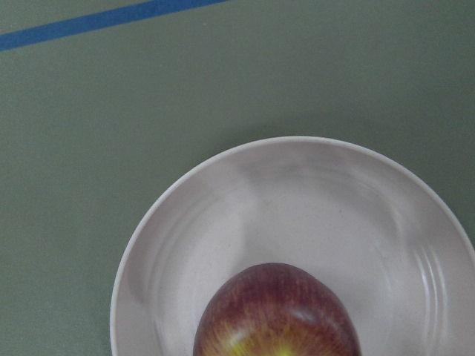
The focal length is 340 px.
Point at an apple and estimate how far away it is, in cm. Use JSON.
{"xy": [274, 315], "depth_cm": 13.8}
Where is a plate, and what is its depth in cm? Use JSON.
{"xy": [297, 201], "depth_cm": 20.4}
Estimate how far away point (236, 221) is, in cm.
20.5
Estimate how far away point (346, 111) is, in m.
0.207
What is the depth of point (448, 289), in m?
0.194
